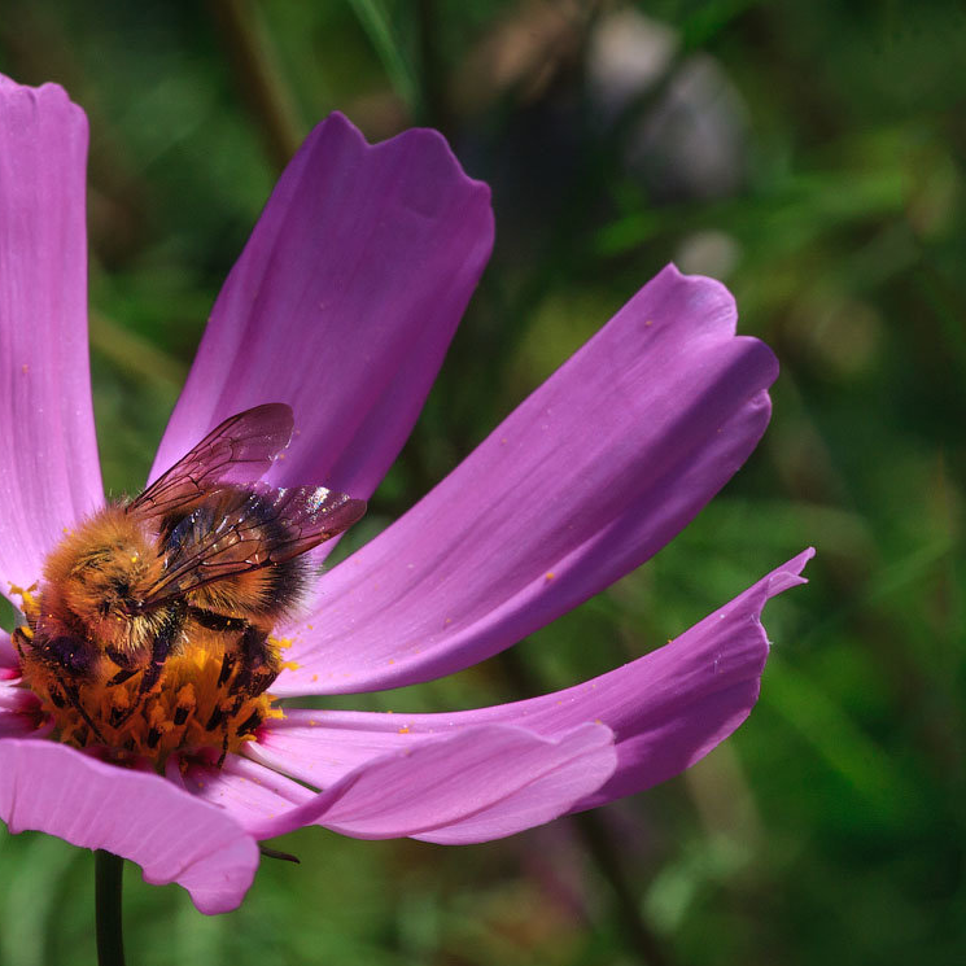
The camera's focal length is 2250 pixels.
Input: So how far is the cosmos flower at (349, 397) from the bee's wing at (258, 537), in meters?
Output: roughly 0.012 m
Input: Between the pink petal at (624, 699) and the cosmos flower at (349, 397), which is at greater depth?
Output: I think the cosmos flower.
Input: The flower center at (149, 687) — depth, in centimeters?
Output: It's roughly 11.2 cm from the lens.
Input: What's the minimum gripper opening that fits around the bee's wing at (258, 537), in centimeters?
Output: The bee's wing at (258, 537): about 0.4 cm.
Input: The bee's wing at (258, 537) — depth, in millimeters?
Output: It's 112 mm away.
